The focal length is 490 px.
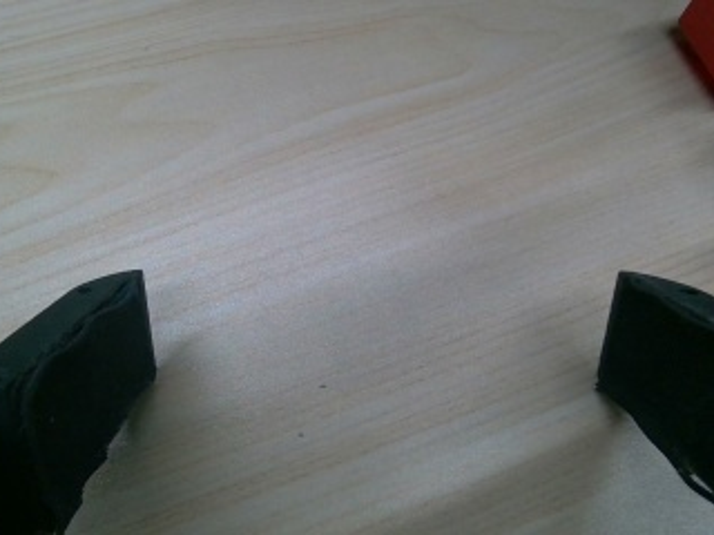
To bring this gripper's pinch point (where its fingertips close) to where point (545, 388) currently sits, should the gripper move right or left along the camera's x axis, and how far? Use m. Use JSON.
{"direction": "right", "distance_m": 0.034}

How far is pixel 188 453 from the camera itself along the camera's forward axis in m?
0.090

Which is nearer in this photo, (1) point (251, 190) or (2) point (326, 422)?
(2) point (326, 422)

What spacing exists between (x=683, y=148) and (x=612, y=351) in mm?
73

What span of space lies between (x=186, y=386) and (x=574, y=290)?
85 mm

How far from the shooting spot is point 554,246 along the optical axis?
0.369 ft

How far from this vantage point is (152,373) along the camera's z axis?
0.094 meters

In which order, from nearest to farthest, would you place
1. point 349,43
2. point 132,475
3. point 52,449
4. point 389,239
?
point 52,449 < point 132,475 < point 389,239 < point 349,43

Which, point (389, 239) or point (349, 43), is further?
point (349, 43)

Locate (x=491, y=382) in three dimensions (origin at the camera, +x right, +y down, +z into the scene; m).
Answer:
(0.027, 0.023, 0.098)

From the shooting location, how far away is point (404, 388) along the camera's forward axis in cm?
9.7

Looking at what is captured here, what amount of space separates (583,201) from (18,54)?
0.163 metres

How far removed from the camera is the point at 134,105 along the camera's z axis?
130mm

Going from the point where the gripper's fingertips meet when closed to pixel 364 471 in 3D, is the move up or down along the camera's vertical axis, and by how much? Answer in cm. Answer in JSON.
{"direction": "down", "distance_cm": 3.0}

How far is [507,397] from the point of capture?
0.317 ft

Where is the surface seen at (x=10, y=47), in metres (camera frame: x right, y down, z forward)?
(-0.104, -0.066, 0.139)

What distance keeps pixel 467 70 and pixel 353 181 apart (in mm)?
51

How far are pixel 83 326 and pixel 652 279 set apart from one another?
0.090 m

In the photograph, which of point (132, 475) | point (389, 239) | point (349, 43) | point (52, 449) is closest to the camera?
point (52, 449)

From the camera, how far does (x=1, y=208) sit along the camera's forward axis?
0.114 m

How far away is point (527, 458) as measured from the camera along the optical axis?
0.301ft

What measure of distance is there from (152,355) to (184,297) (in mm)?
16

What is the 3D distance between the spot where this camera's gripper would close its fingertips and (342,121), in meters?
0.049

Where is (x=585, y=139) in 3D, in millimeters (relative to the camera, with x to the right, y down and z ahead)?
(59, -33, 128)

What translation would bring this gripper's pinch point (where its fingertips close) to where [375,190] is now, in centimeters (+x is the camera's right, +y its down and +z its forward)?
(0.1, -2.6, 0.5)

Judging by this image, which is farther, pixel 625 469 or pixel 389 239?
pixel 389 239

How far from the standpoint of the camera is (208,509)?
8.6 cm
